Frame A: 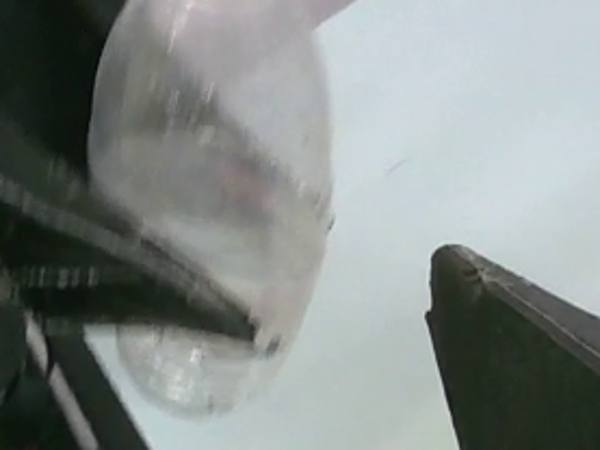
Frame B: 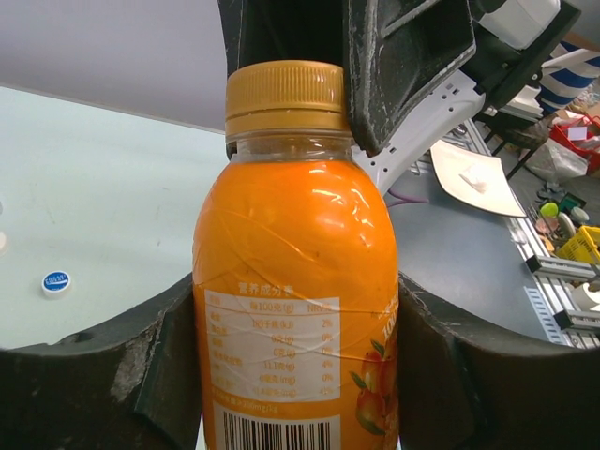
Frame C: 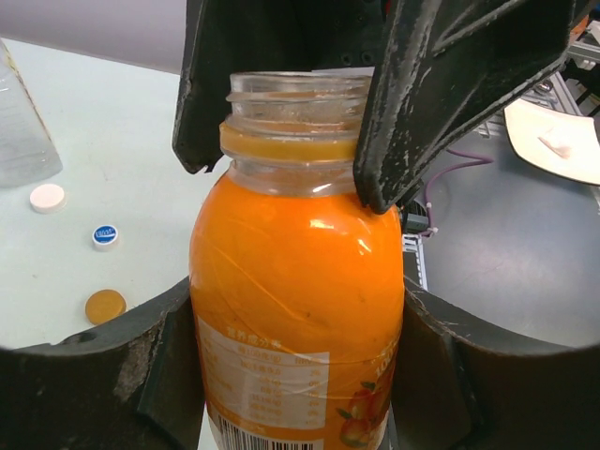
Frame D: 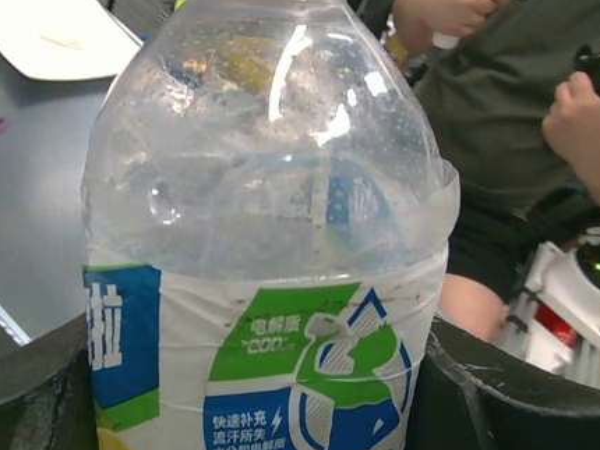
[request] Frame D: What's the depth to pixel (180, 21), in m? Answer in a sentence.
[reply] I'd say 0.093 meters.
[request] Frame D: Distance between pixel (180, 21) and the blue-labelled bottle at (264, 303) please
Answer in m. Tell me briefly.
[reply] Approximately 0.051 meters.
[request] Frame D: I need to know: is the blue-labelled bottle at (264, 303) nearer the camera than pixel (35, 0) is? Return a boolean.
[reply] True
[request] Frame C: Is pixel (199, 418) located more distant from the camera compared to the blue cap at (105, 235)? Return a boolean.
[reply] False
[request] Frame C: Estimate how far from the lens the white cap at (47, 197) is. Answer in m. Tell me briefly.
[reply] Looks like 0.465 meters.
